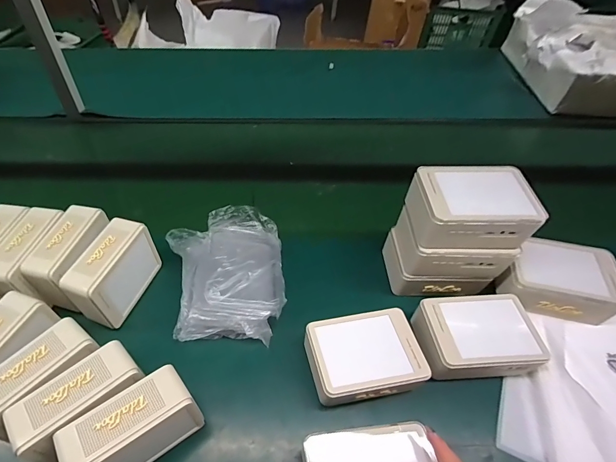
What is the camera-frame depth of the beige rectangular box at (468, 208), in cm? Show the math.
Edges: (404, 207), (544, 207)
True span across the view ≈ 19.0 cm
Apparent span = 544 − 404 = 140 px
Focal length ≈ 350 px
Depth = focal length × true span ÷ apparent span = 350 × 19.0 ÷ 140 = 47.5 cm
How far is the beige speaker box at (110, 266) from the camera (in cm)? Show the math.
Edges: (147, 228), (77, 309)
True span across the view ≈ 16.2 cm
Apparent span = √((147 − 77)² + (309 − 228)²) = 107 px
Depth = focal length × true span ÷ apparent span = 350 × 16.2 ÷ 107 = 53.0 cm
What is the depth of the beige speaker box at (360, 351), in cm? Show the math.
Edges: (310, 367), (419, 346)
True span across the view ≈ 15.1 cm
Apparent span = √((419 − 310)² + (367 − 346)²) = 111 px
Depth = focal length × true span ÷ apparent span = 350 × 15.1 ÷ 111 = 47.6 cm
